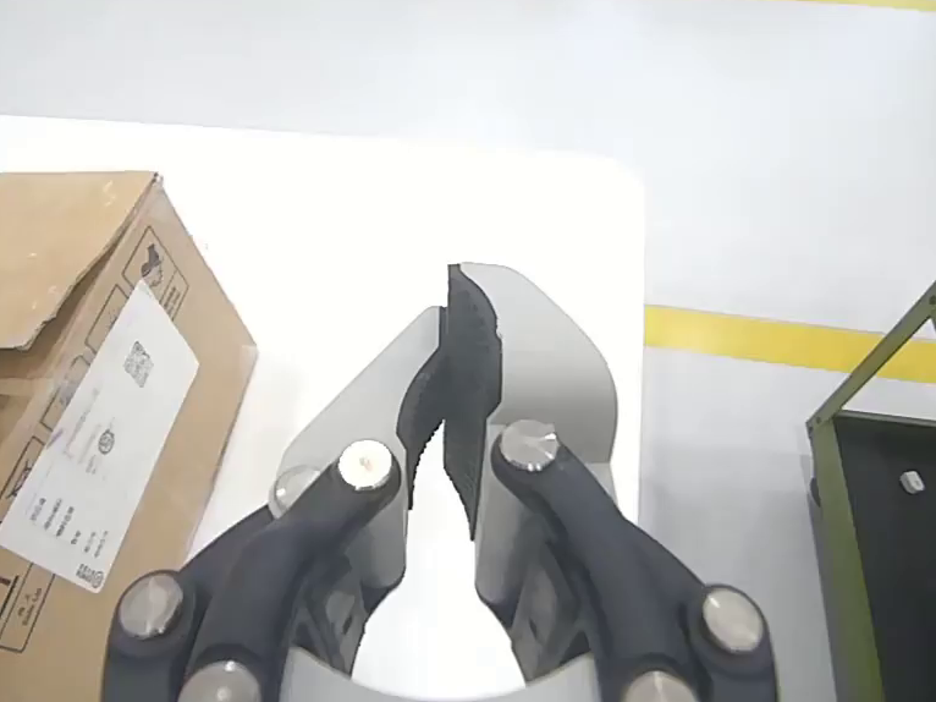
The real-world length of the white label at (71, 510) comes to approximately 127mm.
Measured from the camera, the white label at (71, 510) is 251mm away.
